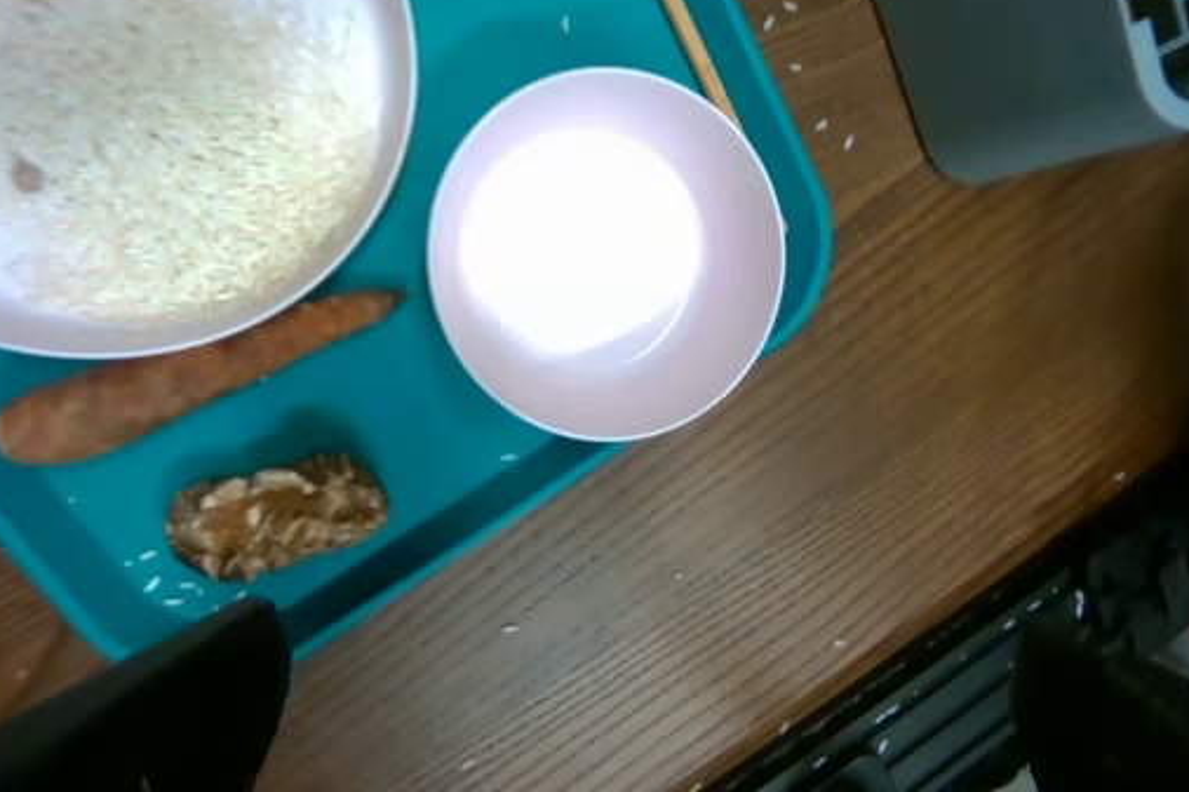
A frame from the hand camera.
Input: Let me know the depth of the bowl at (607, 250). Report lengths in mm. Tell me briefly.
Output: The bowl at (607, 250) appears at a camera distance of 291 millimetres.
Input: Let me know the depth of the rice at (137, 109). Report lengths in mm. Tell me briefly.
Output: The rice at (137, 109) appears at a camera distance of 234 millimetres.
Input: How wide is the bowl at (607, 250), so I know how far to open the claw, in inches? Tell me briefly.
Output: The width across the bowl at (607, 250) works out to 4.7 inches.
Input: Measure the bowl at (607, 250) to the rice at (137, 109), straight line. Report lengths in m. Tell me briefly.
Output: The distance separating the bowl at (607, 250) and the rice at (137, 109) is roughly 0.157 metres.
